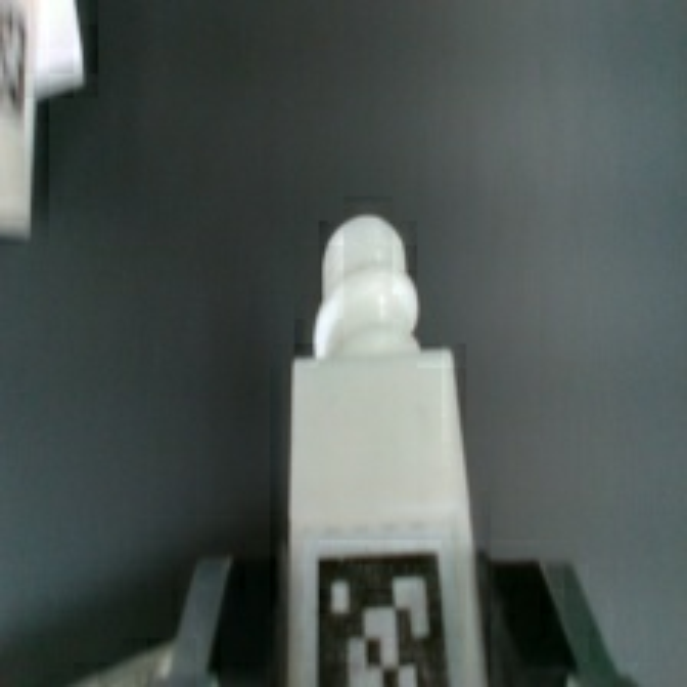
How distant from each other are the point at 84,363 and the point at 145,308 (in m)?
0.023

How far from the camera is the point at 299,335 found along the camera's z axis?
0.178 metres

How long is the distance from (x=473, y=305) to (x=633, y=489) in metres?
0.075

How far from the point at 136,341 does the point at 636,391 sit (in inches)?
7.43

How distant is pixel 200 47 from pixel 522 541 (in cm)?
15.8

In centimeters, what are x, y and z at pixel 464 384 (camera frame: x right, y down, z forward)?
(4.4, 1.0, 18.3)

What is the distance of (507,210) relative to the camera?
7.29 inches

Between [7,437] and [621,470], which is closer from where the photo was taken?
[7,437]

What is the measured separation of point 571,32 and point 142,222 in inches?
6.53

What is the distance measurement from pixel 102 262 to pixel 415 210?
0.113 m

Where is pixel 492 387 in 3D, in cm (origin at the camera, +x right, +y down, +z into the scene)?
(5.5, 1.1, 18.4)

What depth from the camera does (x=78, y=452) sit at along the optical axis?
0.171 metres

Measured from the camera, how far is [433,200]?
0.183 m

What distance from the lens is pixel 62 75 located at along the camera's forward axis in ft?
0.559

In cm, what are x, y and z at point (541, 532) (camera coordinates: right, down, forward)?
(7.4, 4.2, 18.6)

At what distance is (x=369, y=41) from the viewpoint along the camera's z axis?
0.595 feet

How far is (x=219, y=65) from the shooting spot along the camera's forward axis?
0.176 m

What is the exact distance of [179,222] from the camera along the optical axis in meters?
0.174

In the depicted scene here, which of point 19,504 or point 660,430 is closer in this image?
point 19,504

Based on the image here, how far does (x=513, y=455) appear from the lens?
0.608 feet
